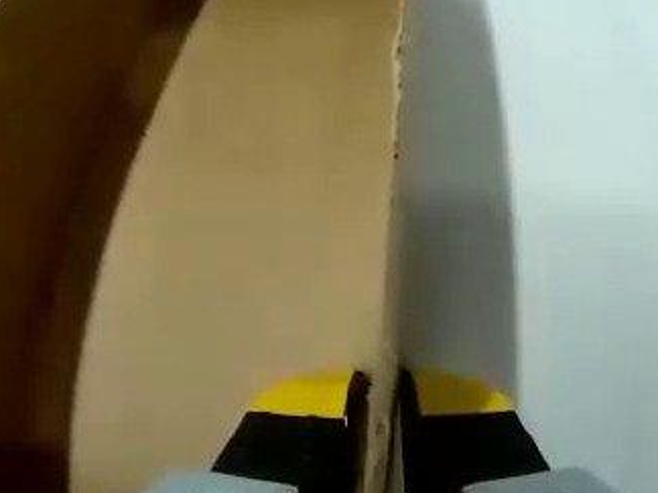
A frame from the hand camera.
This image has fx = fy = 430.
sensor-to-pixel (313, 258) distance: 14 centimetres
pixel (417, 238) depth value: 14 centimetres
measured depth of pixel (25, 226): 14 centimetres
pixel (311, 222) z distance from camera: 15 centimetres
